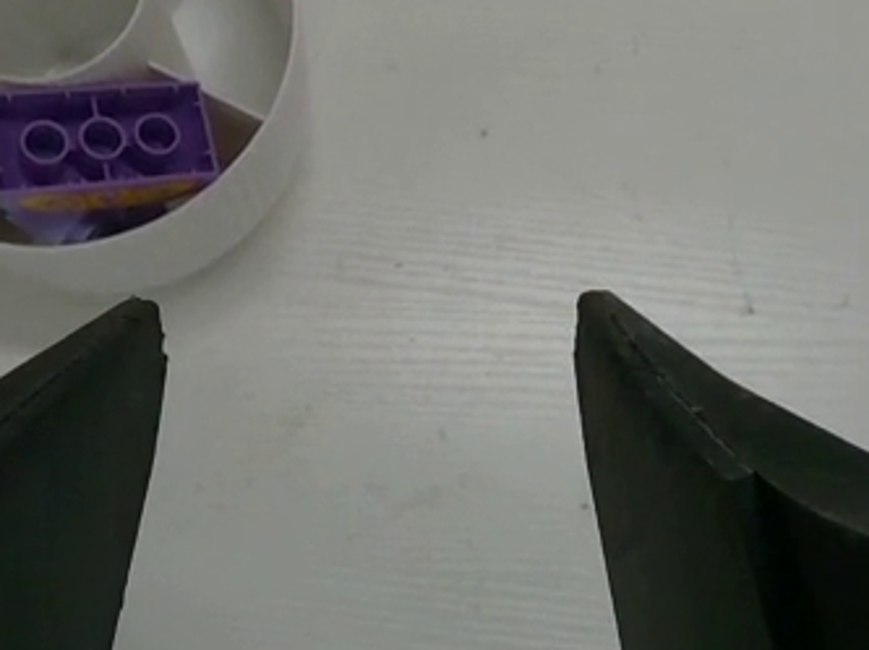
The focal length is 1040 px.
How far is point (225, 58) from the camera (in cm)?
41.3
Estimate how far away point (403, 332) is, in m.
0.390
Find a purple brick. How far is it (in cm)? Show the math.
Pixel: (76, 150)
Endpoints: (97, 88), (107, 231)
Size in the image = √((107 − 97)² + (231 − 88)²) = 143 px
Real size ≈ 4.4 cm
Distance from the camera = focal length × real size / size in the image = 1040 × 4.4 / 143 = 32.0 cm
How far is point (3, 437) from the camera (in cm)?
9.3
